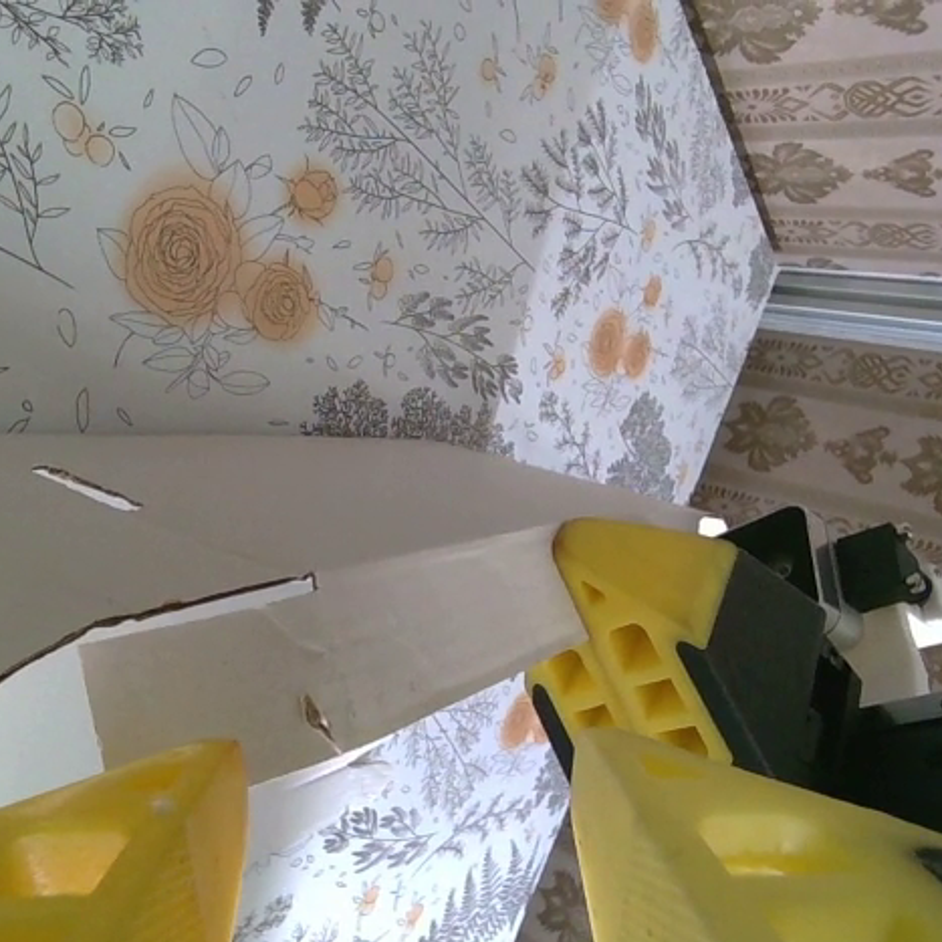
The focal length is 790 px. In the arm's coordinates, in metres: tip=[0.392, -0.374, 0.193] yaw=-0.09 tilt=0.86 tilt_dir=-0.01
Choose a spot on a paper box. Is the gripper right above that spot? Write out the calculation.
Paper box: pixel (53, 610)
Going straight down, the gripper lands at: (226, 663)
Offset right in the picture ≈ -0.016 m
Offset up in the picture ≈ 0.010 m
Picture right, in the arm's axes = (cos(yaw), sin(yaw)) = (cos(-0.09), sin(-0.09)) = (0.996, -0.090)
Picture up, in the arm's axes = (-sin(yaw), cos(yaw)) = (0.090, 0.996)
Move = offset right × picture right + offset up × picture up = -0.016 × (0.996, -0.090) + 0.010 × (0.090, 0.996) = (-0.015, 0.011) m
Target = tip + move = (0.392, -0.374) + (-0.015, 0.011) = (0.377, -0.363) m
Distance to move = √((-0.015)² + 0.011²) = 0.019 m
Lined up (within 0.02 m)? 0.019 < 0.02, so yes
